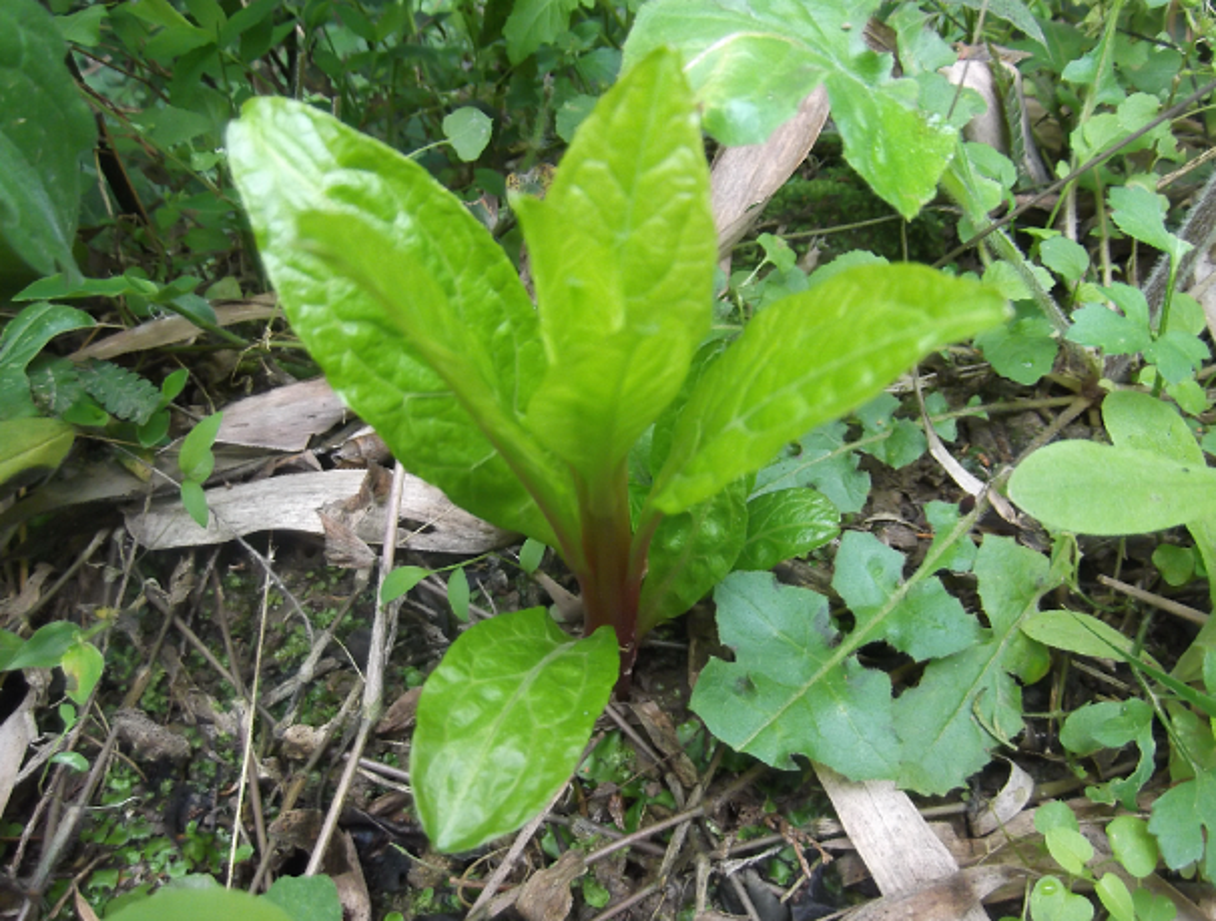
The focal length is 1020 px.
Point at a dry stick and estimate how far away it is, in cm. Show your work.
Pixel: (374, 675)
Opposite edges: (318, 871), (402, 466)
Size in the image = sqrt((402 - 318)**2 + (871 - 466)**2) = 414 px
Real size ~ 13.0 cm
Distance = focal length * real size / size in the image = 1020 * 13.0 / 414 = 32.0 cm
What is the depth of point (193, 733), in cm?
33.6
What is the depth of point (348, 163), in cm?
24.1
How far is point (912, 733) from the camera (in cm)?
29.7
